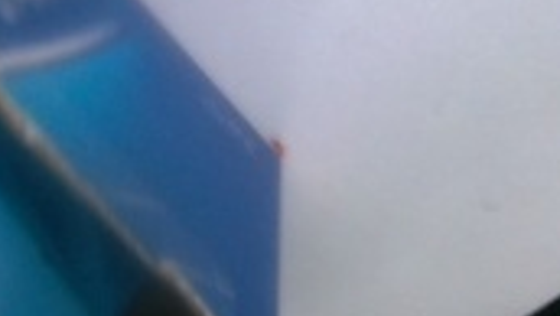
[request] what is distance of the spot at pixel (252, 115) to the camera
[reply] 32.3 cm.
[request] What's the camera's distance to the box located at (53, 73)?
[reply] 17.8 cm.
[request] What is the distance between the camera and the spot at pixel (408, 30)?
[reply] 31.0 cm.
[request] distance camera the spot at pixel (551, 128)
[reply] 32.9 cm.
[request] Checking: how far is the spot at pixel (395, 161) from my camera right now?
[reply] 33.3 cm.
